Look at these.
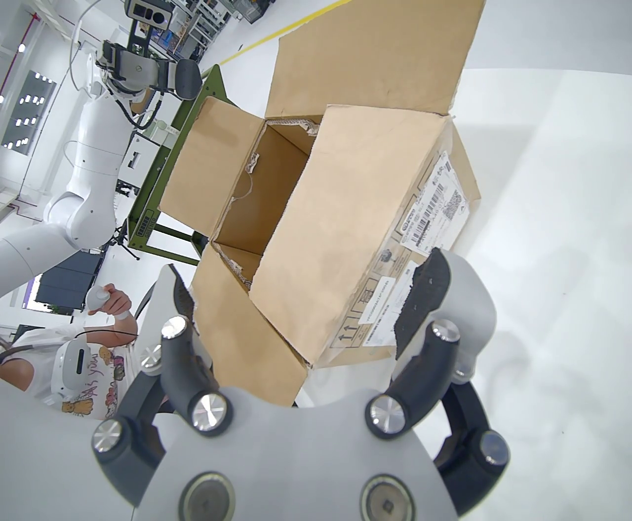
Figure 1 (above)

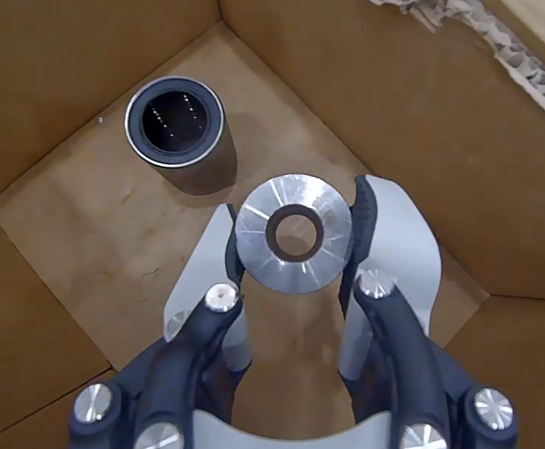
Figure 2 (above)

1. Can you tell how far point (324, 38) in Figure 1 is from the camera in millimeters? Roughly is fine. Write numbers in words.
Two hundred sixty-seven millimetres
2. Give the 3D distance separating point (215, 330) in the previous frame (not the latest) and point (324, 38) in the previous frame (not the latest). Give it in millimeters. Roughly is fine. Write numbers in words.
Three hundred ninety millimetres
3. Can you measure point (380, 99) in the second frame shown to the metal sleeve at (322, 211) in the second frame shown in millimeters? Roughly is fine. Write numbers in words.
One hundred three millimetres
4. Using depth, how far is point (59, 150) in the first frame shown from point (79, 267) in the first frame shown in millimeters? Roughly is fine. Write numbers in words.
Two thousand four hundred forty-nine millimetres
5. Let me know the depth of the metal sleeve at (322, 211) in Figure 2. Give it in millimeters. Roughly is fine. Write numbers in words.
One hundred three millimetres
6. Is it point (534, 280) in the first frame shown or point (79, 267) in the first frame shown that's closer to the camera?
Point (534, 280) in the first frame shown
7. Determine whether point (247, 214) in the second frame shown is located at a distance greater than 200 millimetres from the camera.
No
